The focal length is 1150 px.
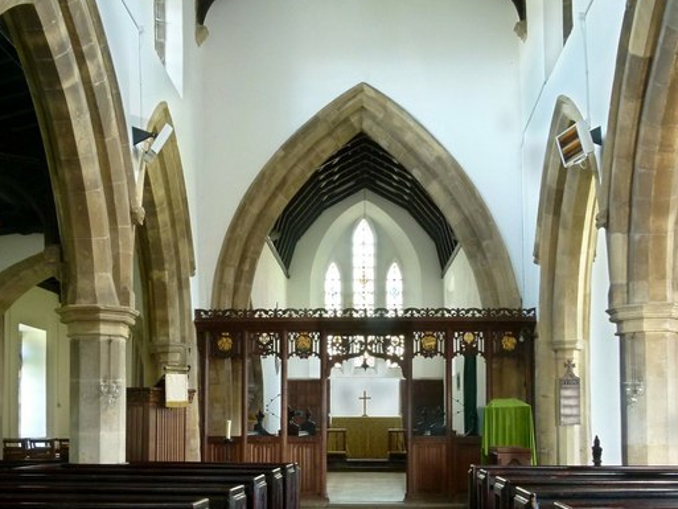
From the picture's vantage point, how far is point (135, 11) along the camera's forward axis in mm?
10520

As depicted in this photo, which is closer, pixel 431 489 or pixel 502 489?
pixel 502 489

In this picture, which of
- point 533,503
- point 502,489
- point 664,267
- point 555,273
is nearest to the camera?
point 533,503

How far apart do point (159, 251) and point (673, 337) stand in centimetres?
603

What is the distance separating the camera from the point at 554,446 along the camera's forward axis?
12761 mm

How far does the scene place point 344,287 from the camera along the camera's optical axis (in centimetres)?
2551

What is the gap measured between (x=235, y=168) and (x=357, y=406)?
1017cm

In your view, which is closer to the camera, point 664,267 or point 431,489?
point 664,267

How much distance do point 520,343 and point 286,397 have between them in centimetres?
280

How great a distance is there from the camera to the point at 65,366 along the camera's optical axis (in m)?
20.5

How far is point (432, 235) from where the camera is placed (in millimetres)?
24224

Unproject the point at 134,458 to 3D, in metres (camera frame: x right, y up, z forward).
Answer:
(-1.94, -1.92, 10.87)

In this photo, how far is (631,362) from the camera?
8.87 m

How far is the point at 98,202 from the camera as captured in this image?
941cm

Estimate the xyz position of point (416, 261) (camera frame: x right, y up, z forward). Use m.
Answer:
(1.70, -0.14, 25.05)

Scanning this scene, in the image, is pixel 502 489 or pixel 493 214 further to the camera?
pixel 493 214

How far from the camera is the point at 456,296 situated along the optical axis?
70.4ft

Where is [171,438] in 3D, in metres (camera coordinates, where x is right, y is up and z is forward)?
(-1.69, -1.85, 11.58)

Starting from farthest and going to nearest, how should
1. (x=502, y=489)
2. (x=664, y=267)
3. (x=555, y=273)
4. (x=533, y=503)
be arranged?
(x=555, y=273)
(x=664, y=267)
(x=502, y=489)
(x=533, y=503)

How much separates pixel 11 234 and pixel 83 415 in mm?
6609

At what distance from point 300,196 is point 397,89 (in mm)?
6467

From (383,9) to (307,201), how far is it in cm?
777

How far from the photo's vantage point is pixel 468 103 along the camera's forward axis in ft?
46.6
